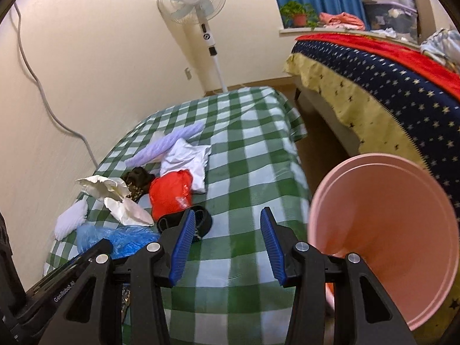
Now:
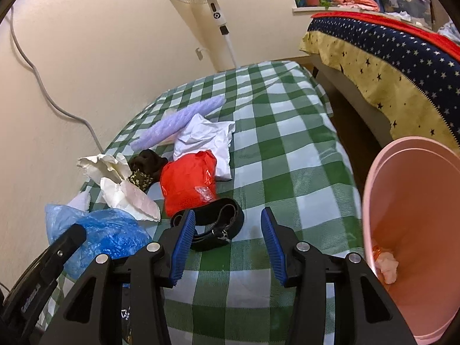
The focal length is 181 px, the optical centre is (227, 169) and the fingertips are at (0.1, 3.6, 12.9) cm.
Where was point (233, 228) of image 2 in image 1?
[203, 228]
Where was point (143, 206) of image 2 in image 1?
[140, 216]
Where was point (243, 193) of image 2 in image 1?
[213, 203]
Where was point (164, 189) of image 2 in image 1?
[152, 199]
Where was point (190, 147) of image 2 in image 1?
[174, 166]
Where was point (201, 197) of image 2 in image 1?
[180, 205]
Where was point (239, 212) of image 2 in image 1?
[208, 217]
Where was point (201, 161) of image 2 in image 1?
[181, 178]
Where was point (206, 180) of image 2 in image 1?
[183, 192]
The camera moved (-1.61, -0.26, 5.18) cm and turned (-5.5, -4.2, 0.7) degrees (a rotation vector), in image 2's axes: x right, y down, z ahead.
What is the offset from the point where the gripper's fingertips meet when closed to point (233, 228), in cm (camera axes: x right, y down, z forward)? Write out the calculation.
Same point in image 1: (203, 228)
Lens distortion: too large to triangulate
Depth by eye ≈ 13.6 cm
Right of the camera ≈ 0.5 cm
Down from the camera ≈ 4.6 cm
From the fingertips = (right, down, depth) - fingertips = (0.5, 4.6, 13.6) - (0.1, 3.6, 12.9) = (0.4, 1.0, 0.7) cm
Would the fingertips close on that exact spot? maybe
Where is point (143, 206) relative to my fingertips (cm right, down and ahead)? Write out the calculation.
Same point in image 1: (140, 216)
Lens distortion: too large to triangulate
Depth by eye ≈ 17.1 cm
Right of the camera ≈ -8.7 cm
Down from the camera ≈ 3.8 cm
From the fingertips = (right, down, depth) - fingertips = (-8.7, 3.8, 17.1) - (0.1, 3.6, 12.9) = (-8.8, 0.2, 4.2) cm
Would the fingertips close on that exact spot? no
